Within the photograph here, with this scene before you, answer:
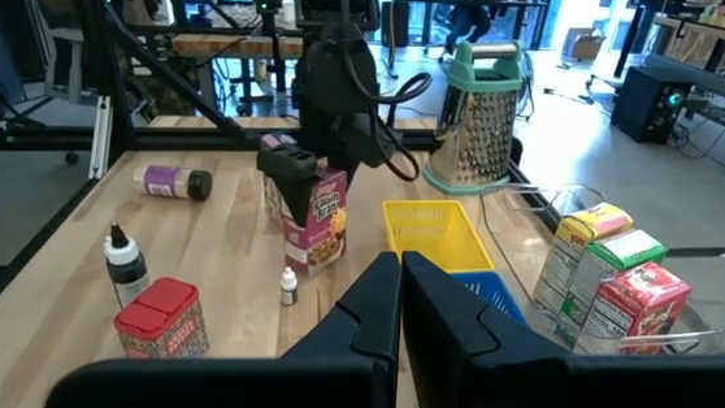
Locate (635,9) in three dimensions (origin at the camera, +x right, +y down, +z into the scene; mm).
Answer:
(2281, -1618, 3452)

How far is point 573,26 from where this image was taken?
4.587 metres

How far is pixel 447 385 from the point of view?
2.60 inches

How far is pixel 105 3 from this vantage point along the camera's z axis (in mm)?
692

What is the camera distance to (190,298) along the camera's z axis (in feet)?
1.275

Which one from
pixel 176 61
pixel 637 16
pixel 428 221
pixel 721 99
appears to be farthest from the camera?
pixel 637 16

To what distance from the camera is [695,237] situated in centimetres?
210.7

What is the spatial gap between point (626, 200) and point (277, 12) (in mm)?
2133

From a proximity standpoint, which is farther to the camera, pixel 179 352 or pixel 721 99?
pixel 721 99

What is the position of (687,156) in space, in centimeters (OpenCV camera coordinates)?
(233.8, -34.0, 297.0)

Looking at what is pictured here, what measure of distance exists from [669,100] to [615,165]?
696 mm

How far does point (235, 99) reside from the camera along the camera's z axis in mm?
2773

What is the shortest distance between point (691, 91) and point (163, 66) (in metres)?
3.575

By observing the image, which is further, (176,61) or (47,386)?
(176,61)

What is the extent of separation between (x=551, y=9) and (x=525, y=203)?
4.666 metres

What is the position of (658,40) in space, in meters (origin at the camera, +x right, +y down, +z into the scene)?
(2.459, -1.355, 3.441)

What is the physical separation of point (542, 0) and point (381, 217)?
4.541 meters

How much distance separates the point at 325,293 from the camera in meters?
0.511

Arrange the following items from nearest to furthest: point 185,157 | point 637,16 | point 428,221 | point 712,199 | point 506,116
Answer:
point 428,221 < point 506,116 < point 185,157 < point 712,199 < point 637,16

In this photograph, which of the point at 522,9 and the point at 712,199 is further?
the point at 522,9

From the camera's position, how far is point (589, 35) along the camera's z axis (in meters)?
4.480

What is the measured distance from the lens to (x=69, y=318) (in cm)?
45.4

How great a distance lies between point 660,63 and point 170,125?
353.4cm
